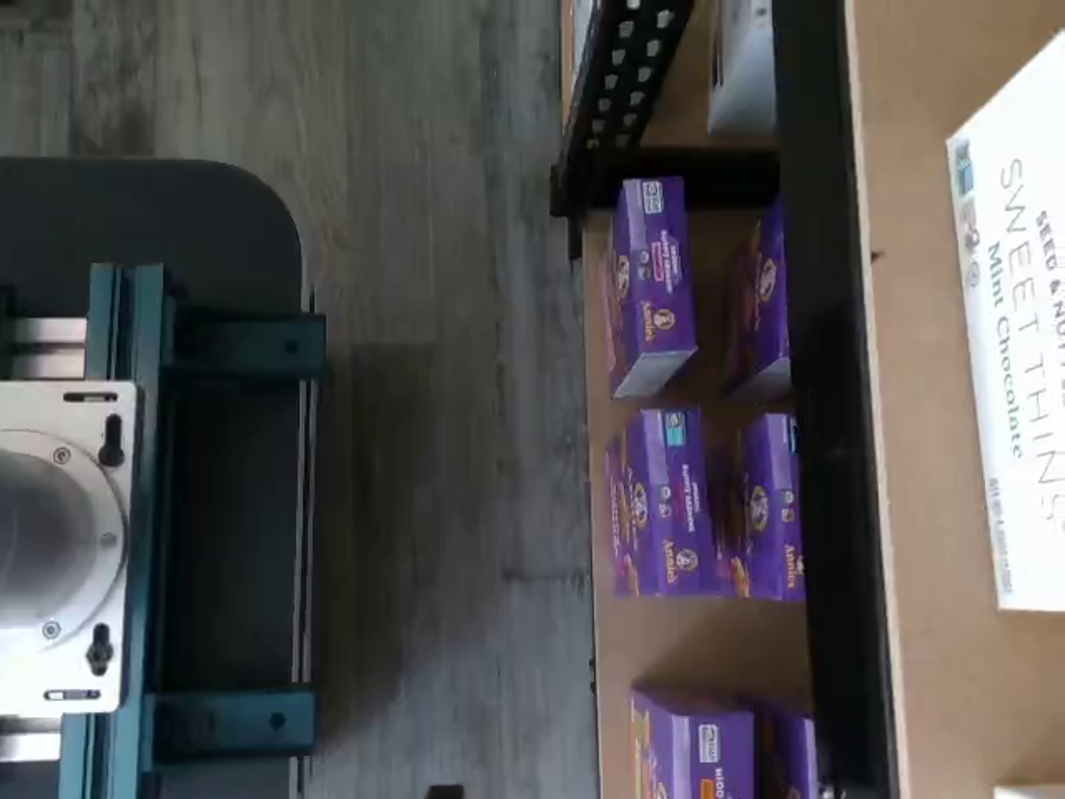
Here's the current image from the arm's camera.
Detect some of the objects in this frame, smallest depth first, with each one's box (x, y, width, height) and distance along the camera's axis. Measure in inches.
1. white box: [947, 35, 118, 576], 10.8 in
2. purple box: [631, 691, 124, 108], 27.5 in
3. purple box: [606, 409, 125, 187], 28.7 in
4. black metal shelf frame: [551, 0, 348, 799], 28.7 in
5. purple box: [731, 413, 74, 188], 29.6 in
6. purple box: [757, 711, 62, 88], 29.7 in
7. purple box: [604, 178, 92, 220], 29.8 in
8. purple box: [724, 198, 66, 200], 33.1 in
9. white box: [707, 0, 68, 136], 35.4 in

